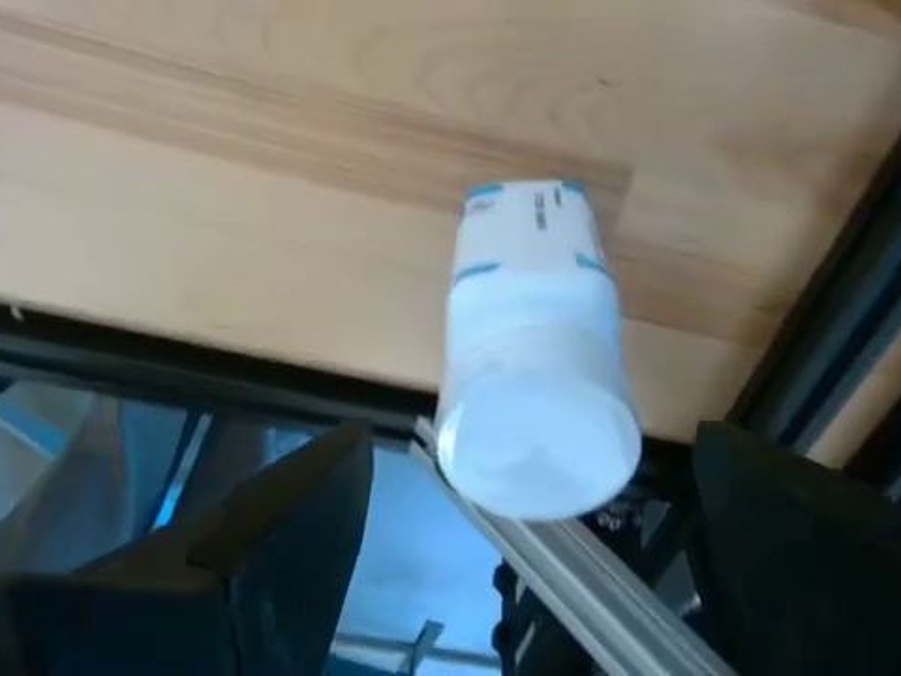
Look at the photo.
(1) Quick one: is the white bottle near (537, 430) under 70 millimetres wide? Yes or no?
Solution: Yes.
